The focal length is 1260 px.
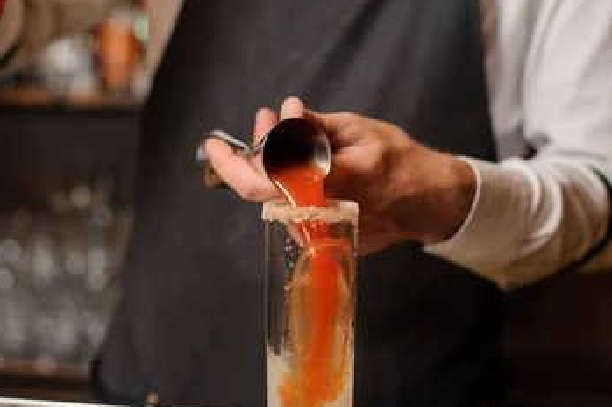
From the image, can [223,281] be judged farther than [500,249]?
Yes

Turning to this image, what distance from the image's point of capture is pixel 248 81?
160cm

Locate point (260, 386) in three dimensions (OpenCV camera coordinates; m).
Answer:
(-0.06, 0.23, 1.59)

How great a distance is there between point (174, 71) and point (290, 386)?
0.75m

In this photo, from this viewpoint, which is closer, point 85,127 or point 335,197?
point 335,197

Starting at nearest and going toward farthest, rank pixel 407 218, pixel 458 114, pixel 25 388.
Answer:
pixel 407 218 → pixel 458 114 → pixel 25 388

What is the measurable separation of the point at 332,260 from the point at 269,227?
6 cm

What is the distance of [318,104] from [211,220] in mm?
200

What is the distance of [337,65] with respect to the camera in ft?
5.21

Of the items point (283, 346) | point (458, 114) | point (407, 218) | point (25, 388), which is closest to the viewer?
point (283, 346)

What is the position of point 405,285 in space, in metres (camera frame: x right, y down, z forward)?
(0.13, 0.10, 1.59)

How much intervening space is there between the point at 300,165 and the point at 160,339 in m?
0.68

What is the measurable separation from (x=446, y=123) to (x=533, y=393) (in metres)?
1.58

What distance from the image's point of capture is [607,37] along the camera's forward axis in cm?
151

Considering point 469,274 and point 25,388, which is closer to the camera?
point 469,274

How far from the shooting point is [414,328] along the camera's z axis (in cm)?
159

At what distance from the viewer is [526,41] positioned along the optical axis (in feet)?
5.18

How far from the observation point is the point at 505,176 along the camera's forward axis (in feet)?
4.24

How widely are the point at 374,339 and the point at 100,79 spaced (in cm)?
169

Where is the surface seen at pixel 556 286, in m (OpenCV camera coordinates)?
(0.64, 0.21, 3.25)

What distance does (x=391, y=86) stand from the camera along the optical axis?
5.16 ft

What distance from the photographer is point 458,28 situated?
156cm

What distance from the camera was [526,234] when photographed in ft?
4.46
